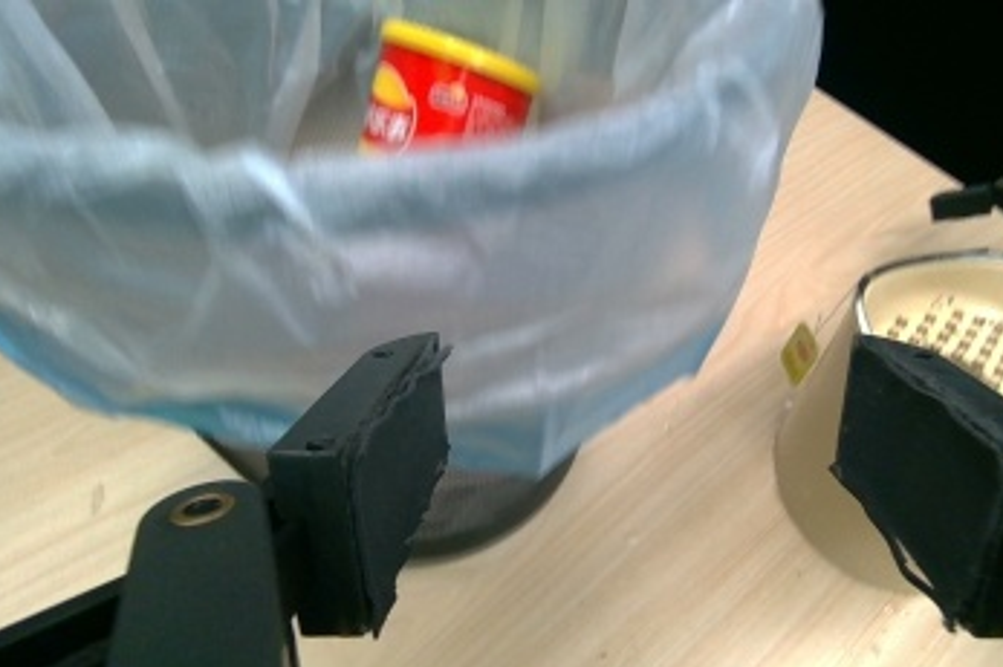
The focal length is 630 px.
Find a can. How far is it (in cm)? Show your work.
Pixel: (440, 88)
Opposite edges: (374, 82), (530, 113)
Apparent span = sqrt((530 - 374)^2 + (113 - 82)^2) = 159 px
Physical span ≈ 5.7 cm
Distance = focal length * physical span / apparent span = 630 * 5.7 / 159 = 22.6 cm
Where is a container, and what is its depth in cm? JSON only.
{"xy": [989, 347], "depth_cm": 32.6}
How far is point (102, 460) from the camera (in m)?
0.34
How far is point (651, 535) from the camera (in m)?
0.36
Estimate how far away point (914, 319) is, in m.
0.34
